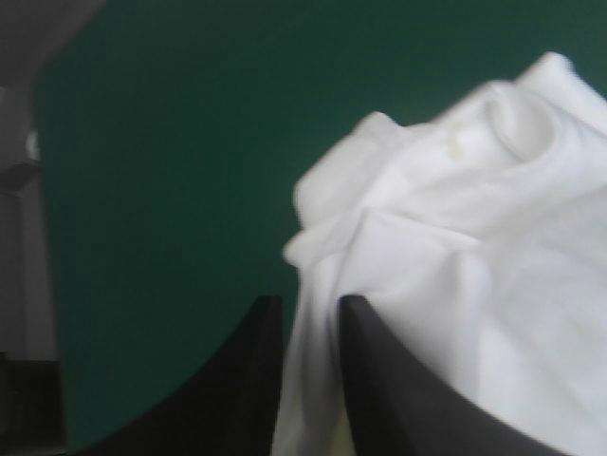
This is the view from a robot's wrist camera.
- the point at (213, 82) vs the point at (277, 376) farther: The point at (213, 82).
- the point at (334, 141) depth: 27.4 cm.
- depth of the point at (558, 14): 22.7 cm.
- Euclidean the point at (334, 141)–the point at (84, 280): 22.4 cm.
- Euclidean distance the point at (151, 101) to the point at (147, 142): 3.6 cm.
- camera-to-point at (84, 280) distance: 35.9 cm.
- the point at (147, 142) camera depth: 36.3 cm.
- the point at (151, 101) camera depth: 37.4 cm.
